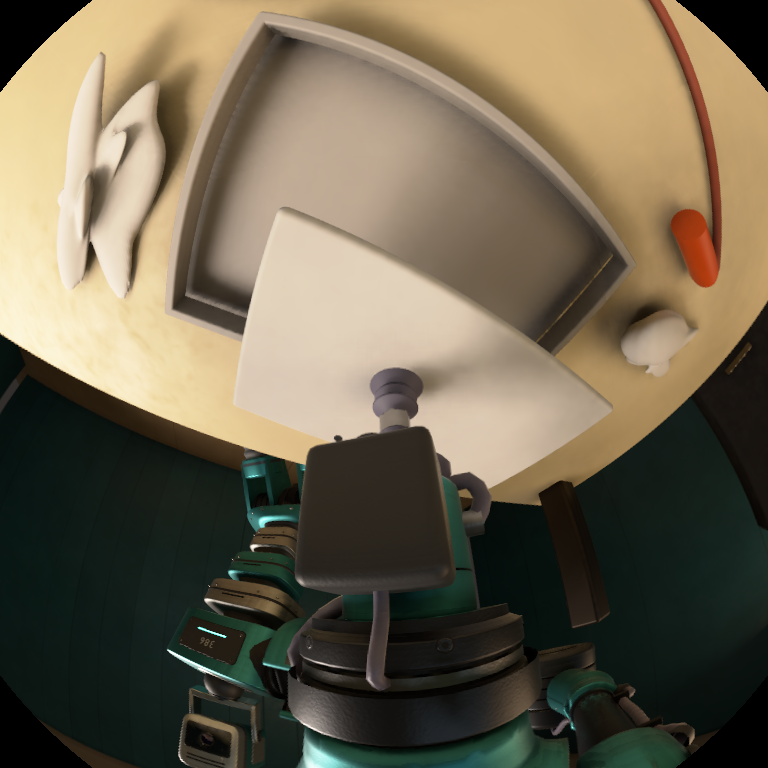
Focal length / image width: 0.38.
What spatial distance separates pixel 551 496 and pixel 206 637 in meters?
0.662

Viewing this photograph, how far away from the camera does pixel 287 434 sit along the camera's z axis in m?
0.314

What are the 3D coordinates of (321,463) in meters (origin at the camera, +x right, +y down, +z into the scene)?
(-0.015, 0.019, 0.066)

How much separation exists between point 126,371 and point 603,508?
91.49 inches

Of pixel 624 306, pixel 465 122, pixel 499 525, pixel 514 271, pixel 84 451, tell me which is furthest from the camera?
pixel 499 525

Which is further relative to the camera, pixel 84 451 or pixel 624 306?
pixel 84 451

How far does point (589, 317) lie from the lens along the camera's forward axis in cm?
17.6

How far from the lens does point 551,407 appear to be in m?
0.138

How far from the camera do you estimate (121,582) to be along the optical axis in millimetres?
976

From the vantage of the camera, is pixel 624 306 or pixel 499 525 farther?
pixel 499 525

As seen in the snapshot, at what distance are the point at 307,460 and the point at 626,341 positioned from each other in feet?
0.927

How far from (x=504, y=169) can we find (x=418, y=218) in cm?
6.4

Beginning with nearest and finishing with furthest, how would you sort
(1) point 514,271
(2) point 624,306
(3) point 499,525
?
(1) point 514,271 < (2) point 624,306 < (3) point 499,525

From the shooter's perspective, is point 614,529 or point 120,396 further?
point 614,529

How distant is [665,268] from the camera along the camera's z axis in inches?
6.69

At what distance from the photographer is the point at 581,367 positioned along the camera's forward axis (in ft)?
0.848

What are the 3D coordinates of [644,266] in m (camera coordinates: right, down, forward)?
(0.237, -0.107, 0.173)

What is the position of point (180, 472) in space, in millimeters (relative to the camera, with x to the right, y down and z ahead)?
(-1519, 661, 1730)

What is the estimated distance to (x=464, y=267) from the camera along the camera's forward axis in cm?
17.9

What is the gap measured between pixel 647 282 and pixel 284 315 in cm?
30.8

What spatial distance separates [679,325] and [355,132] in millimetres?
323

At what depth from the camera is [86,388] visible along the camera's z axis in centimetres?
133.0

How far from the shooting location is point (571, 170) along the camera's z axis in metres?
0.130
